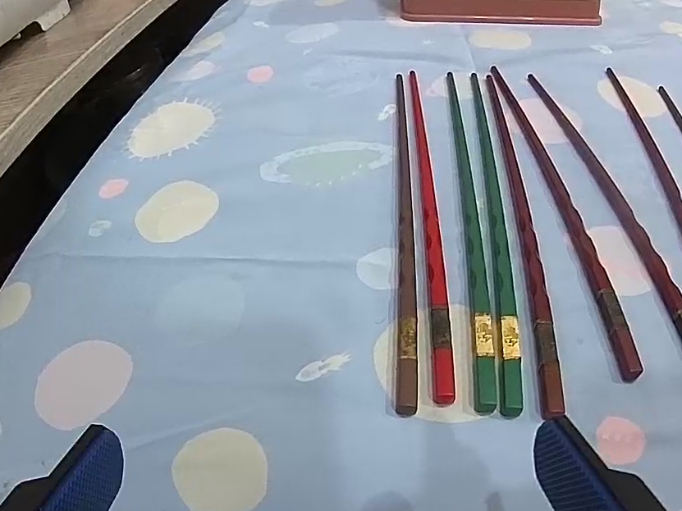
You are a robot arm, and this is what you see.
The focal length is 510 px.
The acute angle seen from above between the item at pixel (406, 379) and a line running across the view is 85°.
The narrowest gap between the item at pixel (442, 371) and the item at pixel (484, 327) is 0.8 cm.
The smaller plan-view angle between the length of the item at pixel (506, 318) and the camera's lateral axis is 83°.
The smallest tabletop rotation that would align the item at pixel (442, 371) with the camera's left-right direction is 87°.
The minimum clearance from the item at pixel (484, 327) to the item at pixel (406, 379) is 2.2 cm.
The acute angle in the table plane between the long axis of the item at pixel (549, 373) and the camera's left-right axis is 84°.
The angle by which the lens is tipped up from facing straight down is 43°.
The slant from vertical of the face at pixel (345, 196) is 90°.
